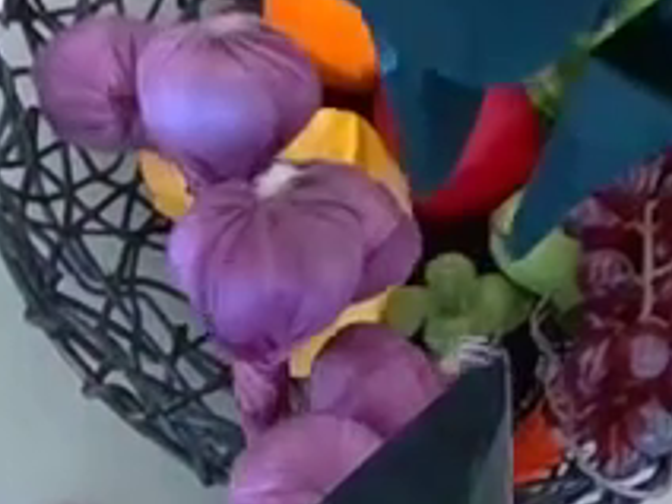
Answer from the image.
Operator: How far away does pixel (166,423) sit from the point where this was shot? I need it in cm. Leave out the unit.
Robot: 31.8
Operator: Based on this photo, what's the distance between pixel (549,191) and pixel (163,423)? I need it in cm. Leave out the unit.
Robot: 15.1
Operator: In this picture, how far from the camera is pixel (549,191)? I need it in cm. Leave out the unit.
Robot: 22.1
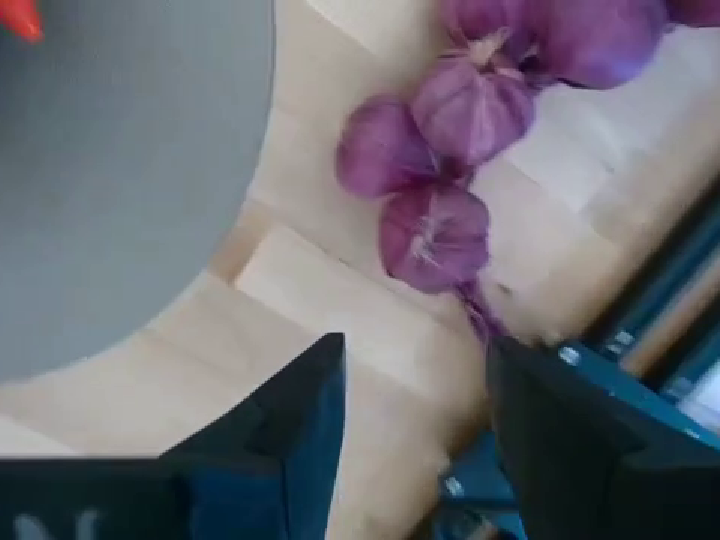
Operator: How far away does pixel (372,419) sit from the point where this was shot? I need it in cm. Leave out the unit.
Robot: 29.2
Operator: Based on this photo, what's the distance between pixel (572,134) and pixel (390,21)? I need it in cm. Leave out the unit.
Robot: 10.6
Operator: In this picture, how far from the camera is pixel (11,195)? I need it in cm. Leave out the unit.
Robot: 24.2
